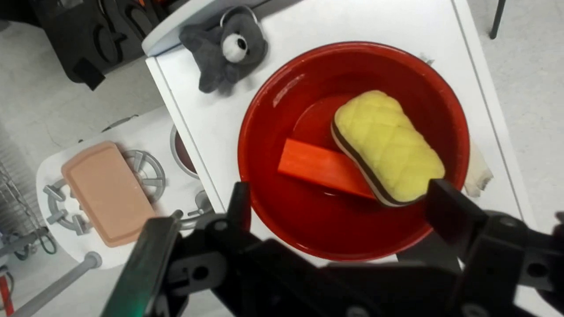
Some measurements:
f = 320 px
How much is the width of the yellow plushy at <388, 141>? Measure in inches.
about 1.9 in
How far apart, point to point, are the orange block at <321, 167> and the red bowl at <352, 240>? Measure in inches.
about 2.4 in
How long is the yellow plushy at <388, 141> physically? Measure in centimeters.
about 8.4 cm
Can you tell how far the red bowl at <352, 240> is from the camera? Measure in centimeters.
about 25.2 cm
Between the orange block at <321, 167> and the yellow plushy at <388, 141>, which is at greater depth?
the orange block
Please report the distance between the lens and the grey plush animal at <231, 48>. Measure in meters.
about 0.233 m
